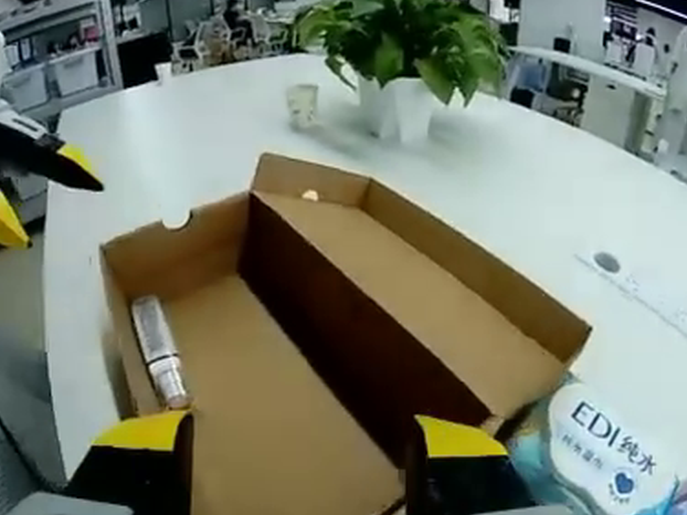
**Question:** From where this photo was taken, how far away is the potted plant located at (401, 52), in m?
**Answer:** The camera sees the potted plant located at (401, 52) at a depth of 0.537 m.

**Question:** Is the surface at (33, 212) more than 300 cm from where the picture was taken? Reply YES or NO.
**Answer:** NO

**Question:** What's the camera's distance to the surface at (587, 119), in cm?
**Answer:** The distance between the lens and the surface at (587, 119) is 255.5 cm.

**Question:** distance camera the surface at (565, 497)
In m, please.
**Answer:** From where the picture was taken, the surface at (565, 497) is about 0.160 m away.

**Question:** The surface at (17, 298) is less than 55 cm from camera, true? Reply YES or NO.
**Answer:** NO

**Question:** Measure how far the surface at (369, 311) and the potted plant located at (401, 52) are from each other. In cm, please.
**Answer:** Between the surface at (369, 311) and the potted plant located at (401, 52), the distance is 46.1 cm.

